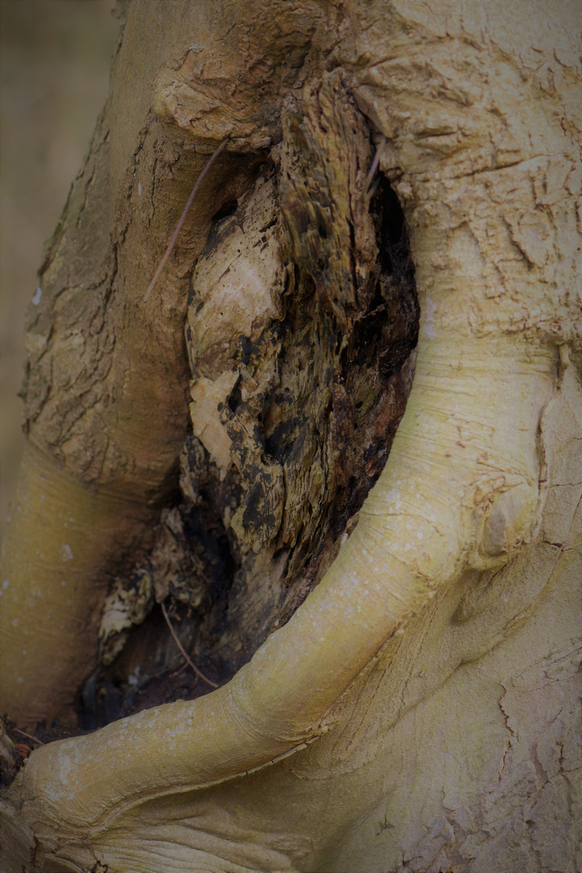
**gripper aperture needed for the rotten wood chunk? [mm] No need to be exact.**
118

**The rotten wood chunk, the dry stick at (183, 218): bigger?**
rotten wood chunk

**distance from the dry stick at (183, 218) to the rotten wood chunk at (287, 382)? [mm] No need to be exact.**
107

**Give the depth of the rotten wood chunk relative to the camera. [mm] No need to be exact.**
444

